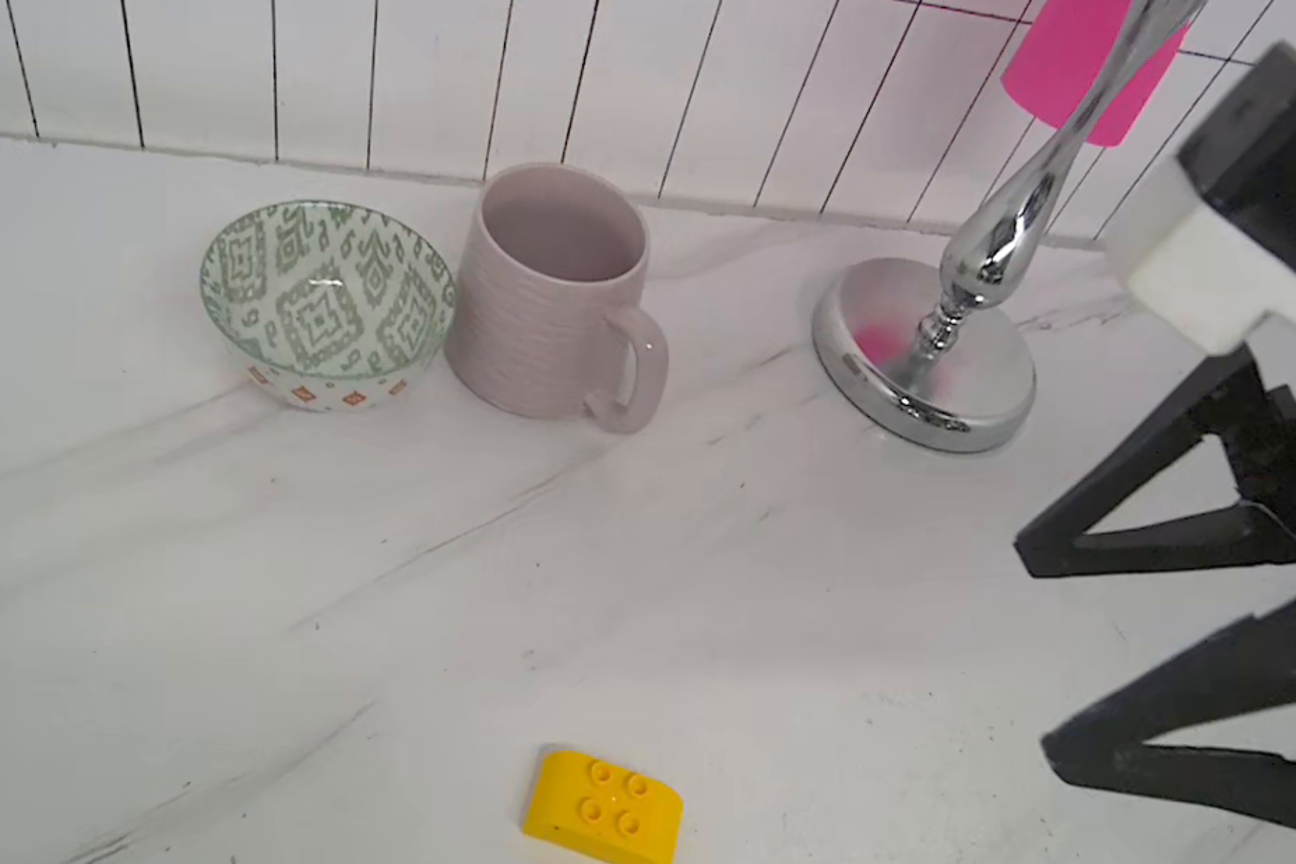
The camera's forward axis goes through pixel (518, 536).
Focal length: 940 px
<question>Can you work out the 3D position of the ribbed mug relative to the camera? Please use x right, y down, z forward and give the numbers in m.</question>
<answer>[-0.007, -0.114, 0.443]</answer>
